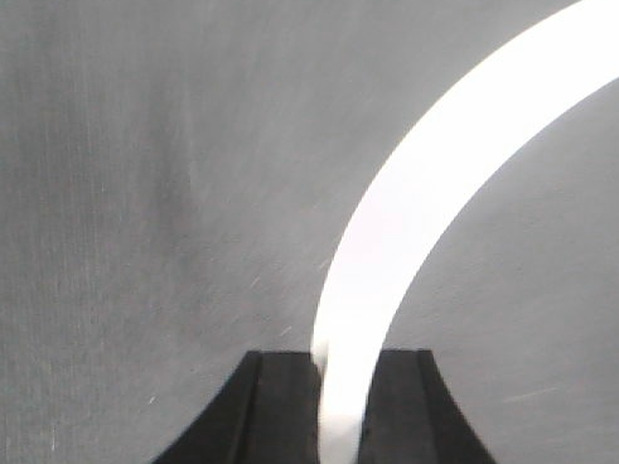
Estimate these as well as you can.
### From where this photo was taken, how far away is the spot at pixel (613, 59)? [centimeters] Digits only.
9.5

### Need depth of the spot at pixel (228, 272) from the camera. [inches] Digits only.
13.0

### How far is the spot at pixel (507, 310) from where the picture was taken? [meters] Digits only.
0.342

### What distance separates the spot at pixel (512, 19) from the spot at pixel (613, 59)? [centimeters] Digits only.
30.1

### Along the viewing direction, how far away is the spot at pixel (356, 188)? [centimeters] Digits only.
34.4

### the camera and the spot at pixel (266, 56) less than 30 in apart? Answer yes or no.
yes

